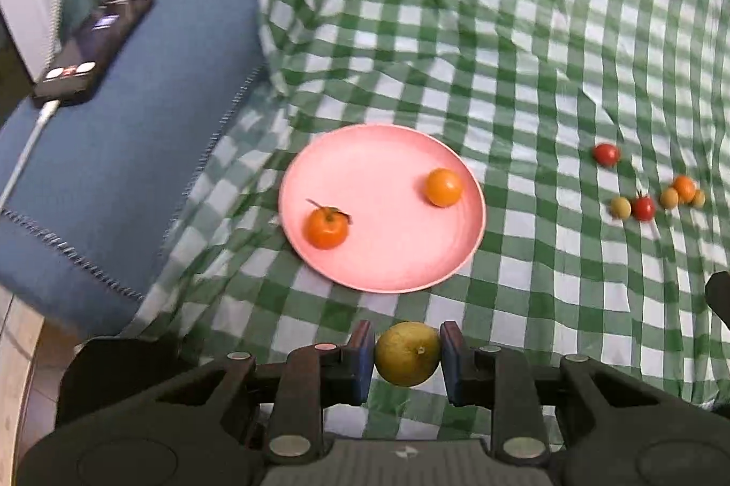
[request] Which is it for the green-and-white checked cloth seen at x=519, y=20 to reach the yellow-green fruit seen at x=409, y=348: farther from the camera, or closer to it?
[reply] closer
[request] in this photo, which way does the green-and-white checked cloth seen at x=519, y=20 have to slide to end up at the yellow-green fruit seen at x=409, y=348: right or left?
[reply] left
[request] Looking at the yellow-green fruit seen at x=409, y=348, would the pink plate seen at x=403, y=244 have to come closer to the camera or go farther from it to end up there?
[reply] closer
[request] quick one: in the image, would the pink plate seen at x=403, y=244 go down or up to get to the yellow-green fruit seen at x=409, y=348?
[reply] down
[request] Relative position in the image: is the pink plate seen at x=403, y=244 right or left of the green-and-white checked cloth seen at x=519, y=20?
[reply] left
